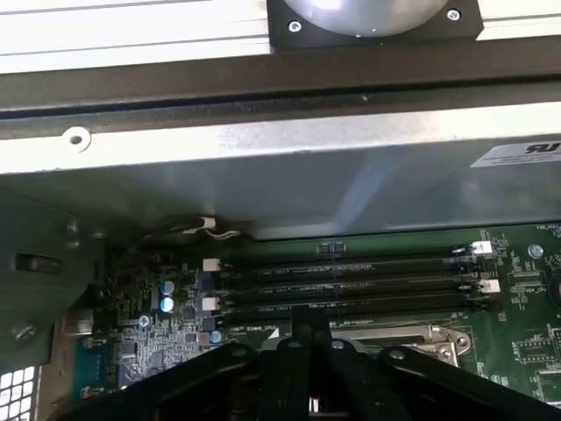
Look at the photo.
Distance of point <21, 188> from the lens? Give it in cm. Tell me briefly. 9.8cm.
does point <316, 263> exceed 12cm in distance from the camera yes
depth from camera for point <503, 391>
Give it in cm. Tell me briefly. The camera is 8.4cm from point <503, 391>.
